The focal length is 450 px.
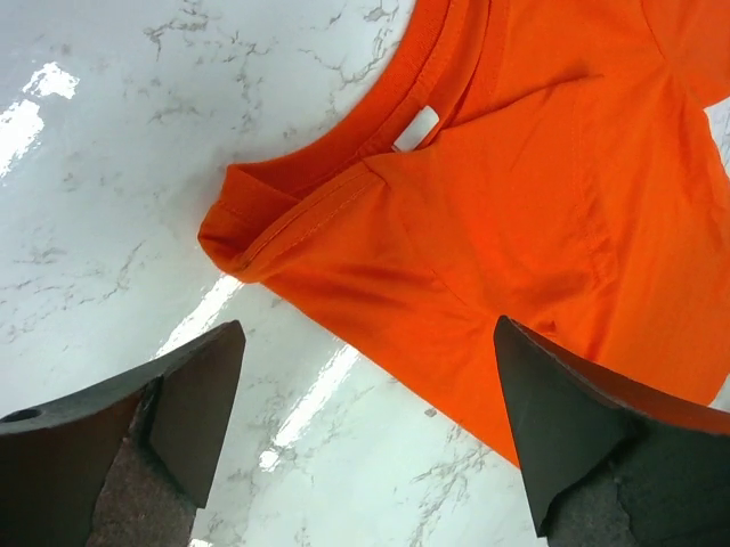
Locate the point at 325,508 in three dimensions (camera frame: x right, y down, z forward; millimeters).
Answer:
(-29, 150, 286)

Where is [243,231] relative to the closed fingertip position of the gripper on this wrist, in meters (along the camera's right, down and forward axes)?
(-0.055, -0.038, 0.048)

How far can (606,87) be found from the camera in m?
0.289

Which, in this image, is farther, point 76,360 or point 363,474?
point 363,474

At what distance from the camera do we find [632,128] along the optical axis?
316mm

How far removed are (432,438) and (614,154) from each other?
0.784ft

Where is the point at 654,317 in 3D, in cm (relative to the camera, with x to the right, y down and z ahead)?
(26.5, 3.9, 41.4)

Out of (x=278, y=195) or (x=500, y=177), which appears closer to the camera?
(x=278, y=195)

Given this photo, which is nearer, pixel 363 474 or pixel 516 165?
pixel 516 165

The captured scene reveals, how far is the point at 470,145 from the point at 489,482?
0.276 m

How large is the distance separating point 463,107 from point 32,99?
0.635 ft

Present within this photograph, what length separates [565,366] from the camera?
101 millimetres

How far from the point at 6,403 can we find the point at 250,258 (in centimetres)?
11.5

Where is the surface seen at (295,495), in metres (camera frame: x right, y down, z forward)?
(-0.046, 0.134, 0.270)

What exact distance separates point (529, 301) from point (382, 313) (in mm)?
120

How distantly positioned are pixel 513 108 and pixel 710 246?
31.5 centimetres

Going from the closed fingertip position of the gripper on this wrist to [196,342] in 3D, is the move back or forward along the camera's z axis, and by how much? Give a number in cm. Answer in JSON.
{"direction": "back", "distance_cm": 2.9}

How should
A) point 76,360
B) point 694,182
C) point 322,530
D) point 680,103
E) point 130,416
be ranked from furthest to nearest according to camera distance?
point 694,182 > point 680,103 > point 322,530 > point 76,360 > point 130,416

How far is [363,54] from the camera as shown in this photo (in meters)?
0.211

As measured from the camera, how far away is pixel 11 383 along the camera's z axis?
17.9 cm

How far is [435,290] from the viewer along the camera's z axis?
0.876ft

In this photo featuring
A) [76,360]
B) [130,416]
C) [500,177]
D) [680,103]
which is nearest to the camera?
[130,416]

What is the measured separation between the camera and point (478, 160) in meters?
0.254

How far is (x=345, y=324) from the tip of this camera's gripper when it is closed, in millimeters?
97

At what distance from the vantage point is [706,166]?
37.9 cm

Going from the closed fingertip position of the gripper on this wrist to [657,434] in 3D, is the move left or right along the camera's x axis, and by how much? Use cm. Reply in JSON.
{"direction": "right", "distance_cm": 4.3}

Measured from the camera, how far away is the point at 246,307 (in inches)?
8.64
